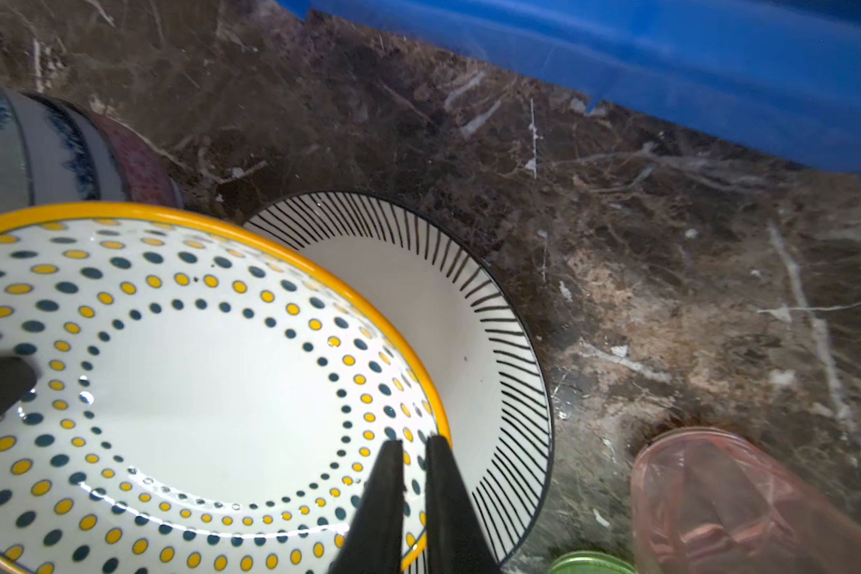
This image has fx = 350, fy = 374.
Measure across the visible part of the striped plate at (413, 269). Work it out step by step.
True size ≈ 15.8 cm
Opposite edges: (323, 192), (546, 487)
Size in pixels = √((546 - 323)² + (487 - 192)²) = 370 px
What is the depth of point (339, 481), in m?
0.177
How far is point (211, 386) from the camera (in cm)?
15.5
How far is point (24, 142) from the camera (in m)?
0.153
